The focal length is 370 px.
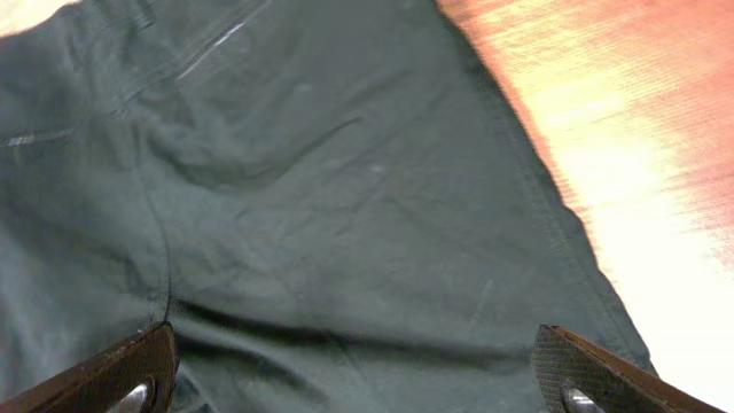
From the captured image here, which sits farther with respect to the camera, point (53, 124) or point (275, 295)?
point (53, 124)

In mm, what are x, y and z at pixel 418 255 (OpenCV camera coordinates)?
(40, 36, 272)

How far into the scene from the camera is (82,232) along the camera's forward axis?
0.349 m

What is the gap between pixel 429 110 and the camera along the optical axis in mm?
264

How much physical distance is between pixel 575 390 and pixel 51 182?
17.59 inches

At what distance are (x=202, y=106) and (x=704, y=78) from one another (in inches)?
13.80

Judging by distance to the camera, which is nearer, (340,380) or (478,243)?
(478,243)

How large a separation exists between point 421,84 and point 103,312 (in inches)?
13.89

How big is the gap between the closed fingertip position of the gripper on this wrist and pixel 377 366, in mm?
210

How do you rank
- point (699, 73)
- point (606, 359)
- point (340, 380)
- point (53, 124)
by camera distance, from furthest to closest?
point (53, 124), point (340, 380), point (699, 73), point (606, 359)

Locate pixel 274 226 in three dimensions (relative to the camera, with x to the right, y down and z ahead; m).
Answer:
(-0.071, 0.017, 0.299)

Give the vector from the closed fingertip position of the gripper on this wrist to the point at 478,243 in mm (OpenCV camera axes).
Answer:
(81, -8, 166)

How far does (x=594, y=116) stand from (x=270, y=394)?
0.321 metres

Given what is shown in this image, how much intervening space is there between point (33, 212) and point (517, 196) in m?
0.444

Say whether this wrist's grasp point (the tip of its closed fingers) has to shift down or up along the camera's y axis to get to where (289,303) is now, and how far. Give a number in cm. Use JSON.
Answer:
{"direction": "down", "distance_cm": 4.4}

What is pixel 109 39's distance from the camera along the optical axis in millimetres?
327

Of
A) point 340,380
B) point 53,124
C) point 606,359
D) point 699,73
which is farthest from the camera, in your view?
point 53,124

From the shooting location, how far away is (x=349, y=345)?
0.951 feet

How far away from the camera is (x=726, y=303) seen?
0.743 ft

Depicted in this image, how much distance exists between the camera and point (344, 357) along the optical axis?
0.291 meters

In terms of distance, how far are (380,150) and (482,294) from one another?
0.126 meters

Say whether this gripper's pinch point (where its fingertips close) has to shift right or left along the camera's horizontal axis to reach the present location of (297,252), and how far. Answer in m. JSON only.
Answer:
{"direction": "left", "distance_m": 0.052}

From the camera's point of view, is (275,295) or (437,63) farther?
(275,295)

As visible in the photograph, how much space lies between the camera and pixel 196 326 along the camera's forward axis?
0.324 m

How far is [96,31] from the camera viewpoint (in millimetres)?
330

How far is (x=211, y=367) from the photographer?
0.322 metres

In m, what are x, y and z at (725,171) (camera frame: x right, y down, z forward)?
(0.218, -0.020, 0.222)
